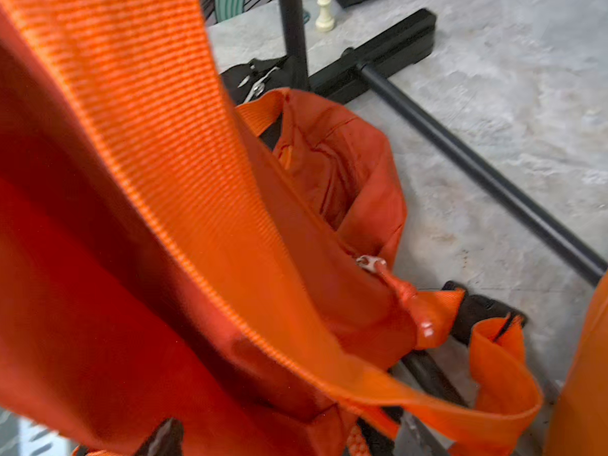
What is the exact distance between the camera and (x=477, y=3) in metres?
0.497

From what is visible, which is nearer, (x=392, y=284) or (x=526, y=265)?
(x=392, y=284)

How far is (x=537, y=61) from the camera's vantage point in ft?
1.433

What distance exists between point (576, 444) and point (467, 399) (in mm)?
70

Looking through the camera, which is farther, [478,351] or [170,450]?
[478,351]

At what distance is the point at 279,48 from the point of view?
1.592ft

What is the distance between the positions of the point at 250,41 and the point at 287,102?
0.258m

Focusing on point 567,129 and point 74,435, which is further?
point 567,129

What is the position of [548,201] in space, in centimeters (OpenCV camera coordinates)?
(23.5, -2.3, 34.9)

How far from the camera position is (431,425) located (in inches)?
5.22

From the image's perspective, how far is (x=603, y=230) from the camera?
33.0 cm

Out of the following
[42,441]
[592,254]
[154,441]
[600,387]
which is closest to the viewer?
[154,441]

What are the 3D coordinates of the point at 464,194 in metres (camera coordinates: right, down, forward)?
(0.162, -0.032, 0.362)

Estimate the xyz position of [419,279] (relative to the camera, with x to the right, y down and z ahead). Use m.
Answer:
(0.105, 0.045, 0.323)

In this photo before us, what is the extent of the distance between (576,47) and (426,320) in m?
0.406

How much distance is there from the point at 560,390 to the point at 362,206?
0.666ft

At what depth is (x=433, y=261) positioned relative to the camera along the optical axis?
1.083 feet

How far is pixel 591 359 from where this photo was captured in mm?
243

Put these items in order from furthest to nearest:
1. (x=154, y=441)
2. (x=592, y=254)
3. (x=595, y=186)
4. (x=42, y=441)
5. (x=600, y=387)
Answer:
(x=595, y=186) → (x=592, y=254) → (x=42, y=441) → (x=600, y=387) → (x=154, y=441)

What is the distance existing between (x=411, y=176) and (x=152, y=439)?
346mm

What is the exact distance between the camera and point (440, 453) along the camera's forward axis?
79mm

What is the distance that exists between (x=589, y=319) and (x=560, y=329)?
3.1 centimetres

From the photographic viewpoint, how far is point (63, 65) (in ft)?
0.185
